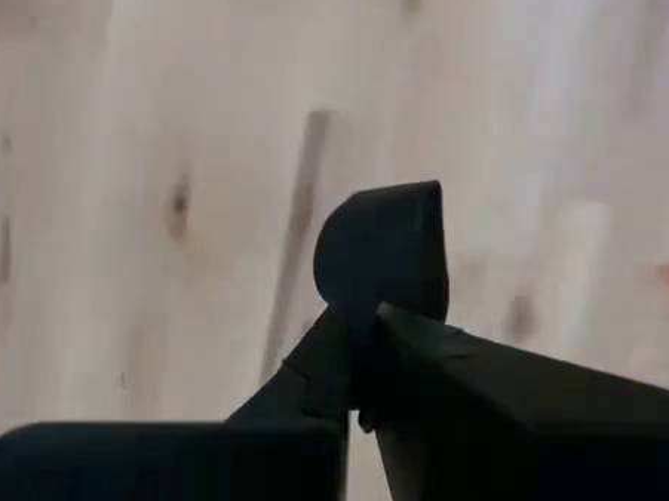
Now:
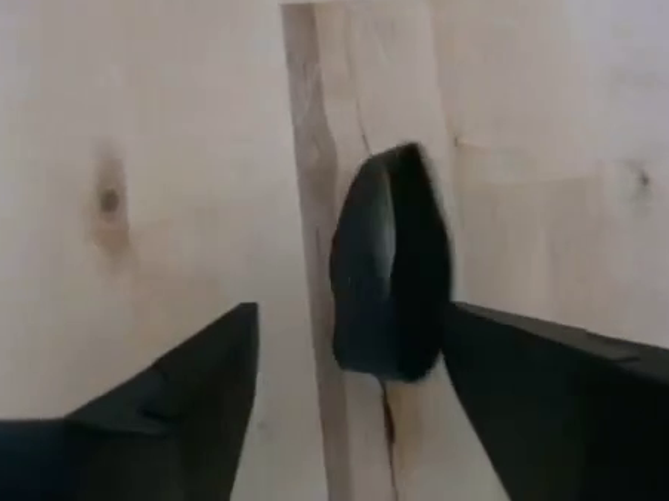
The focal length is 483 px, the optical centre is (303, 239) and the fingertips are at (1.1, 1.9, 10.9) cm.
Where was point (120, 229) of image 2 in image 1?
[183, 223]
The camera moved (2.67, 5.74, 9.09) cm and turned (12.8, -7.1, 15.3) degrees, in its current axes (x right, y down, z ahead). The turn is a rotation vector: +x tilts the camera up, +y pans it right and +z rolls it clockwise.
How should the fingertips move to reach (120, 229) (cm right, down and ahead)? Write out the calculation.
Match in image 1: (183, 223)
Lens distortion: small
Without the rotation = (183, 223) rotated by (-12.8, 7.1, -15.3) degrees = (257, 355)
Shift in x = 257 - 120 = 137 px
Pixels from centre = 257 - 303 = -46 px
Depth = (focal length · move right - pixels from centre · move ahead) / shift = (483 · 2.67 - (-46) · 9.09) / 137 = (1289.61 - (-418.14)) / 137 = 1707.75 / 137 = 12.5 cm
Right of the camera = (x - centre x) · depth / focal length = (120 - 303) · 12.5 / 483 = -4.7 cm
Down from the camera = (y - centre y) · depth / focal length = (229 - 239) · 12.5 / 483 = -0.3 cm
From the fingertips = (right, down, depth) - fingertips = (-4.7, -0.3, 12.5) - (1.1, 1.9, 10.9) = (-5.8, -2.2, 1.6) cm
Would closing now pinch that exact spot? no
